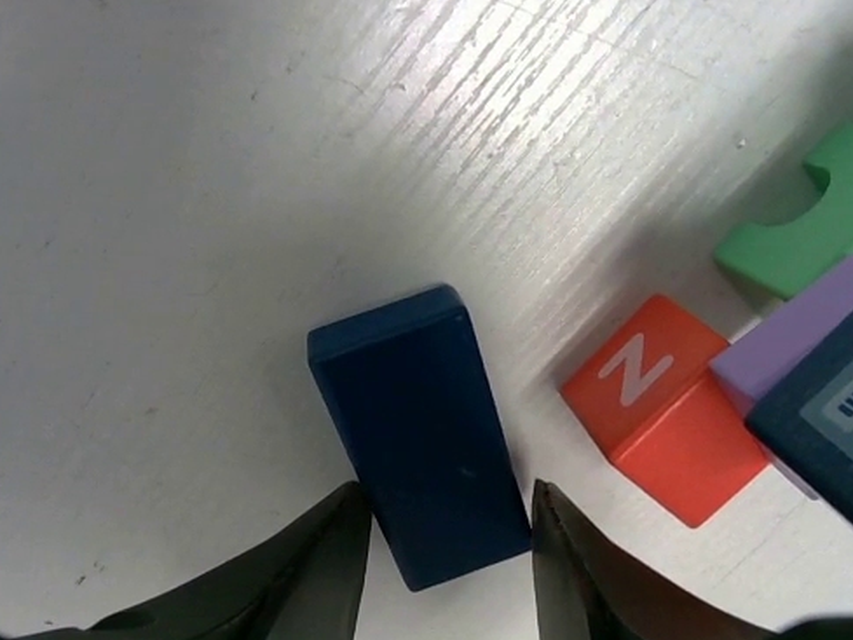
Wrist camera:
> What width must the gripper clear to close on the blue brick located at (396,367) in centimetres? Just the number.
2.9
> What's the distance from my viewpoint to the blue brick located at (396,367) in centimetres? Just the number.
12.2
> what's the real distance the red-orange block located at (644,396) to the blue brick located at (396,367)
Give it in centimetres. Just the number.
4.5
